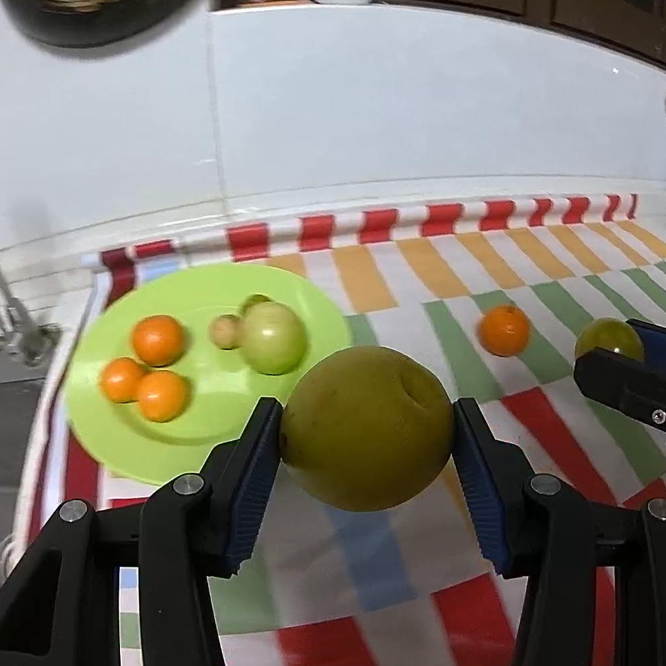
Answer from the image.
Query: If the box drawn around the green tomato at pixel <613, 335> is expanded until it covers the large yellow-green fruit at pixel <369, 419> too, which vertical edge of the box stays where it was, the left or right one?
Result: right
Query: First claim: the orange at pixel <505, 326> is not nearer the camera than the large yellow-green fruit at pixel <369, 419>. Second claim: the large yellow-green fruit at pixel <369, 419> is not nearer the camera than the orange at pixel <505, 326>. Which is accurate, the first claim or the second claim?
Result: the first claim
Query: Cropping steadily from the right border, which object starts losing pixels first: the green tomato at pixel <613, 335> or the large yellow-green fruit at pixel <369, 419>?
Result: the green tomato
